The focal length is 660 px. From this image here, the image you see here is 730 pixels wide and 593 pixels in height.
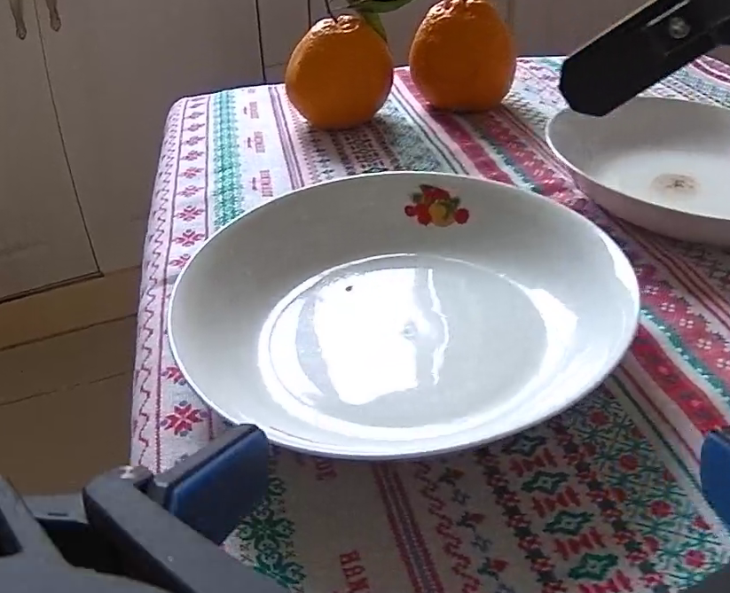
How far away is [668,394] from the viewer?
0.769ft

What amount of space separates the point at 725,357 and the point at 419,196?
0.543 feet

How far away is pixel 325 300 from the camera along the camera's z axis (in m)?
0.294

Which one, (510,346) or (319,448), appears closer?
(319,448)

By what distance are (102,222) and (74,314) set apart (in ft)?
0.681

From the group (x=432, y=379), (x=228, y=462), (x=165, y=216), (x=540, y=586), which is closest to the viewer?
(x=228, y=462)

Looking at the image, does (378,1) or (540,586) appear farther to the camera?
(378,1)

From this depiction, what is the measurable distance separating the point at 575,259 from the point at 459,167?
151 millimetres

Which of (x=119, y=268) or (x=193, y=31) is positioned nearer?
(x=193, y=31)

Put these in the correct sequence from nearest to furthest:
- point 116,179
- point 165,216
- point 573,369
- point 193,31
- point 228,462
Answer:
point 228,462
point 573,369
point 165,216
point 193,31
point 116,179

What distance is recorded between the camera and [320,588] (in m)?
0.185

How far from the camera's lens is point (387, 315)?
284 mm

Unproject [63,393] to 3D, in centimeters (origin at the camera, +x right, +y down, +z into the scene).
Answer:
(-56.3, 17.7, 112.5)

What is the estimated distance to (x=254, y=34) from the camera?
1051 millimetres

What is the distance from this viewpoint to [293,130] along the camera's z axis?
482 millimetres

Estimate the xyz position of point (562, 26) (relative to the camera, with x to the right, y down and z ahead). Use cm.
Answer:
(37.5, -53.5, 118.3)

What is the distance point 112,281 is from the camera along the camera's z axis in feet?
4.000

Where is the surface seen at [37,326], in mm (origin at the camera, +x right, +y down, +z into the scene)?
(-665, 64, 1218)

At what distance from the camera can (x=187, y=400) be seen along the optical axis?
254mm

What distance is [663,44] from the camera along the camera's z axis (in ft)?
0.462

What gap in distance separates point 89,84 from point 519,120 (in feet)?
2.718

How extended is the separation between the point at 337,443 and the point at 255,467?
0.072 metres

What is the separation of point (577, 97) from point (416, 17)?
1042 millimetres
